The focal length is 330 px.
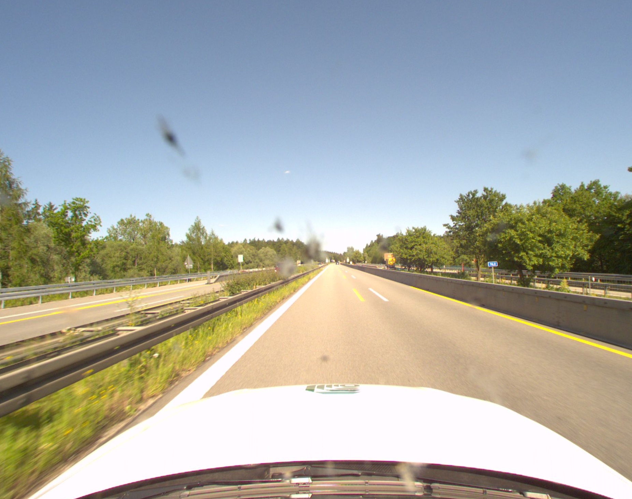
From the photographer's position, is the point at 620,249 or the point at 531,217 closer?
the point at 531,217

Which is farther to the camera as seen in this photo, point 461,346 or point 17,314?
point 17,314

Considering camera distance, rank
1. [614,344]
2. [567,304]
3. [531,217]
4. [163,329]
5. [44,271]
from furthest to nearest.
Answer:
1. [44,271]
2. [531,217]
3. [567,304]
4. [614,344]
5. [163,329]

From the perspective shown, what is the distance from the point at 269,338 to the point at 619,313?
630 centimetres

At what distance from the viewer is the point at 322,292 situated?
1610 centimetres

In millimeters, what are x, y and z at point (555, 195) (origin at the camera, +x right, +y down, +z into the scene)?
(33023, -7360, 44459)

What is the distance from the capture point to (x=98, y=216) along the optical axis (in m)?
29.4

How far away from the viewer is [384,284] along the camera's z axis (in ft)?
67.8

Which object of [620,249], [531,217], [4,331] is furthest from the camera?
[620,249]

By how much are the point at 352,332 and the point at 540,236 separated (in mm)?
15854

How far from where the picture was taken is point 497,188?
1087 inches

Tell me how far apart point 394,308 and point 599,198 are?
44.8 m

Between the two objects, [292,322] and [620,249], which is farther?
[620,249]

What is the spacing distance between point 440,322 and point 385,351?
9.82 ft

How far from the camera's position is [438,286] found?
15.0 metres

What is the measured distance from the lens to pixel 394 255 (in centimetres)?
5942

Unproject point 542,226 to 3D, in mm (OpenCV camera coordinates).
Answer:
(12626, -1235, 17947)

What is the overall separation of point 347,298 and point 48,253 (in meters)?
46.1

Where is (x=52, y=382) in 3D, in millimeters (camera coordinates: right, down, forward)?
(-2262, 1137, 2913)

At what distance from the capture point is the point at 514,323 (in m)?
7.37

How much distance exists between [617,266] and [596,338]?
3909 centimetres

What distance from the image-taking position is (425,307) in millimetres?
10480

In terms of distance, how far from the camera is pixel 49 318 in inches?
492
